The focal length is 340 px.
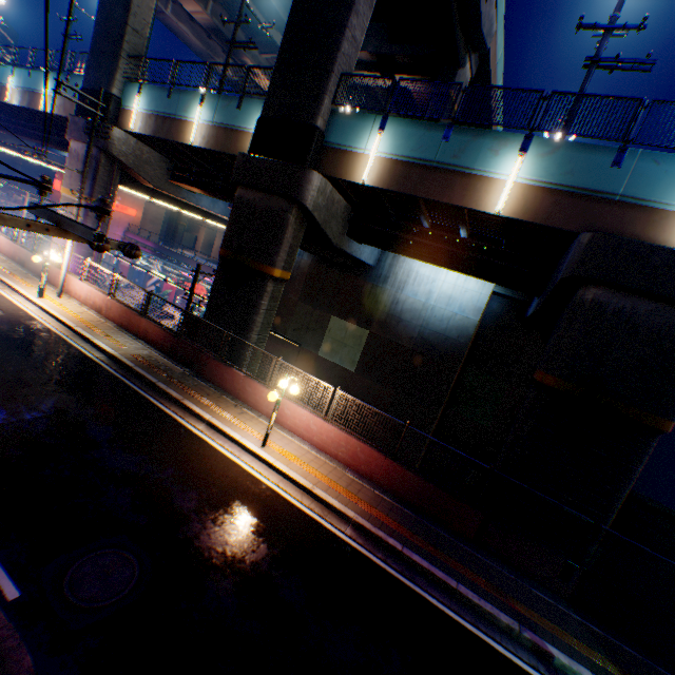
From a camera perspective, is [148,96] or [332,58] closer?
[332,58]

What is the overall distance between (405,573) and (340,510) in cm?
207

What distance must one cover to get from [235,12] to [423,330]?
1334 inches

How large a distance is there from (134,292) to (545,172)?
5048 cm

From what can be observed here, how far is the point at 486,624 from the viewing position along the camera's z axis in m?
7.29

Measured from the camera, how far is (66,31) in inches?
233

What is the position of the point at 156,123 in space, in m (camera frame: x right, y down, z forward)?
(-9.71, -11.47, 18.12)

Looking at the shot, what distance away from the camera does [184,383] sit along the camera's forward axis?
12.8 m

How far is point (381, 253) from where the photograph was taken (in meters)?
22.0

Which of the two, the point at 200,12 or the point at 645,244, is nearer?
the point at 645,244

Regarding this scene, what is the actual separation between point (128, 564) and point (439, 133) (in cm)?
1458

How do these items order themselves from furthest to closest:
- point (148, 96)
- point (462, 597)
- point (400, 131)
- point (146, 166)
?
point (146, 166), point (148, 96), point (400, 131), point (462, 597)

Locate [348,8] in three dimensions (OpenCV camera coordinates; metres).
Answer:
(0.41, -12.27, 12.60)

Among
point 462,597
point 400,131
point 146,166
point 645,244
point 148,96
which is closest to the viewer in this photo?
point 462,597

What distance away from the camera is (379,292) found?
22125 millimetres

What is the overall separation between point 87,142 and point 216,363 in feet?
54.8

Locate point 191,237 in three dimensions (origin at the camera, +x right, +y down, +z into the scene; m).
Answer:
(-33.38, -22.78, 77.12)

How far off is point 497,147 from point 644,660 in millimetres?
14072

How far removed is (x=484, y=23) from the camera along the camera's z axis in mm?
22266

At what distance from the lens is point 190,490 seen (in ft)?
26.4

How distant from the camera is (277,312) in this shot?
25578 millimetres

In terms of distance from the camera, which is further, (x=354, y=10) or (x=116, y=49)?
(x=116, y=49)

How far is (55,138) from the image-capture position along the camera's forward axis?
27.9 meters
